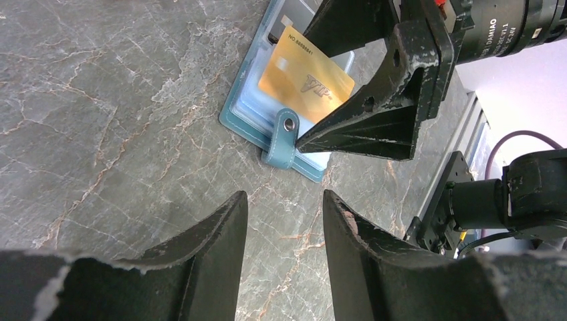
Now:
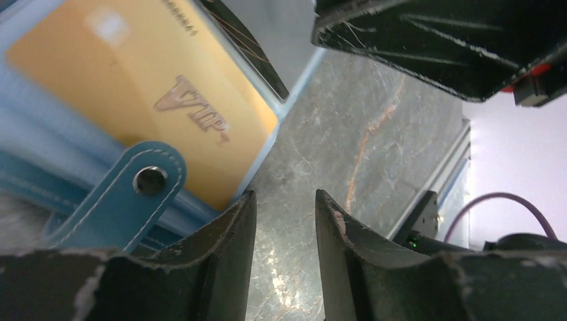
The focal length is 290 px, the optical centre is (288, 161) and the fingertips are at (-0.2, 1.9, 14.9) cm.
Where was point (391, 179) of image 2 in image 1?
[416, 146]
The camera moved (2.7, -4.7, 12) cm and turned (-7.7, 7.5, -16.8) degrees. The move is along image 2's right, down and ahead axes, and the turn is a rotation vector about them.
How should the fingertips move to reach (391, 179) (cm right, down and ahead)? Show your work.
In image 1: (416, 146)
Lens distortion: small
Without the rotation = (416, 146) rotated by (7.7, -7.5, 16.8) degrees = (379, 140)
Shift in y = 140 - 179 = -39 px
Pixels from centre = 140 - 161 = -21 px
Depth = (focal length * move down - pixels from centre * move ahead) / shift = (290 * (-4.7) - (-21) * 12) / (-39) = (-1363 - (-252)) / (-39) = -1111 / (-39) = 28.5 cm
Right of the camera = (x - centre x) * depth / focal length = (391 - 288) * 28.5 / 290 = 10.1 cm
Down from the camera = (y - centre y) * depth / focal length = (179 - 161) * 28.5 / 290 = 1.8 cm
Offset = (right, down, depth) - fingertips = (10.1, 1.8, 28.5) - (-0.2, 1.9, 14.9) = (10.3, -0.1, 13.6) cm
If I closed now, would that point be between the fingertips? no
